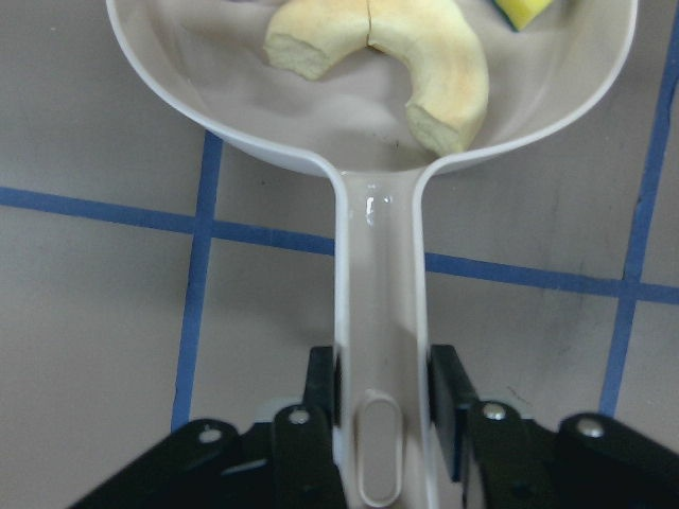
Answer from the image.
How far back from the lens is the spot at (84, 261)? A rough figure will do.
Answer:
0.27 m
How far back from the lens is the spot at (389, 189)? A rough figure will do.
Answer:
0.18 m
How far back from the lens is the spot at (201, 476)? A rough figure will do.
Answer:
0.10 m
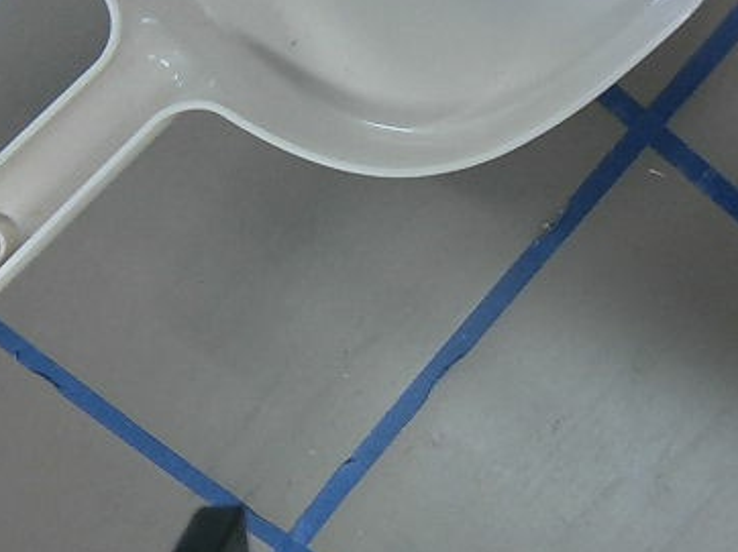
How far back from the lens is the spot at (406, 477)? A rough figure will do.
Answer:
0.41 m
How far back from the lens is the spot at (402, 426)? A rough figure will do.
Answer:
0.41 m
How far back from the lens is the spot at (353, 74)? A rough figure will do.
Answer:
0.37 m
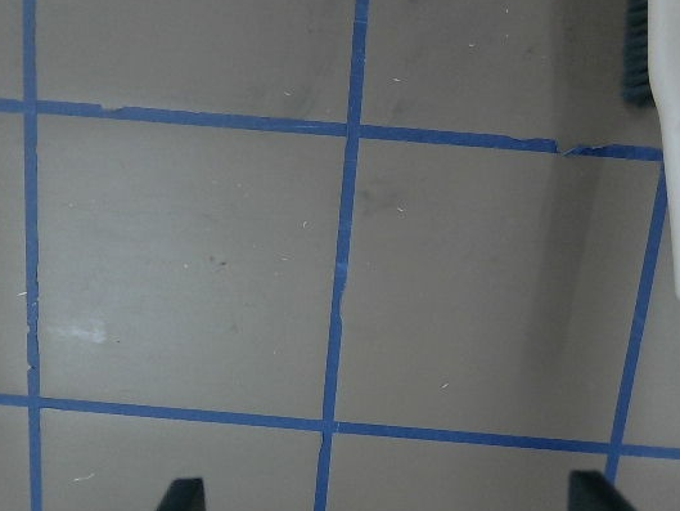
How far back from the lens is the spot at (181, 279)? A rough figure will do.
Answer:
0.47 m
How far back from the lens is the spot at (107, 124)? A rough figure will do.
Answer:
0.45 m
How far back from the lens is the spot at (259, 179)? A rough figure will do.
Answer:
0.46 m
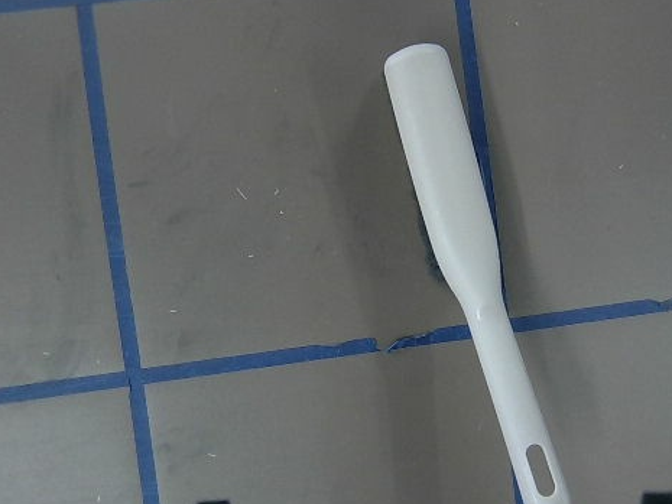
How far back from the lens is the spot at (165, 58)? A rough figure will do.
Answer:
0.42 m
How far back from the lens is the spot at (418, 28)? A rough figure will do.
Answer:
0.43 m
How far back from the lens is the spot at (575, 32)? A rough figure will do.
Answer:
0.43 m
